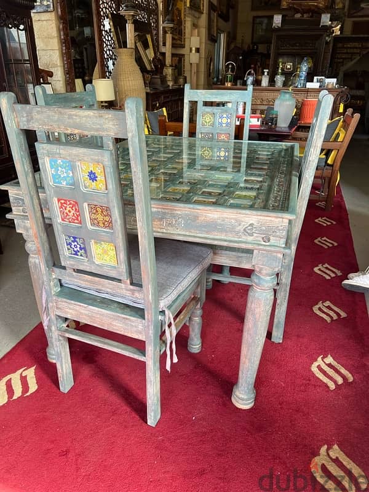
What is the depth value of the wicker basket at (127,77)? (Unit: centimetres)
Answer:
Approx. 412 cm.
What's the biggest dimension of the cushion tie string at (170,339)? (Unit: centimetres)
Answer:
Approx. 20 cm.
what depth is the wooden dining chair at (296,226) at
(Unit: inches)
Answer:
Approx. 72 in.
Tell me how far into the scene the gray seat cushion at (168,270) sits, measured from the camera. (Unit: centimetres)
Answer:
Approx. 167 cm.
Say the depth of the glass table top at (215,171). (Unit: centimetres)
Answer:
Approx. 194 cm.
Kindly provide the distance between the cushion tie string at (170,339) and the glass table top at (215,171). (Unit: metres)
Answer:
Approx. 0.69 m.
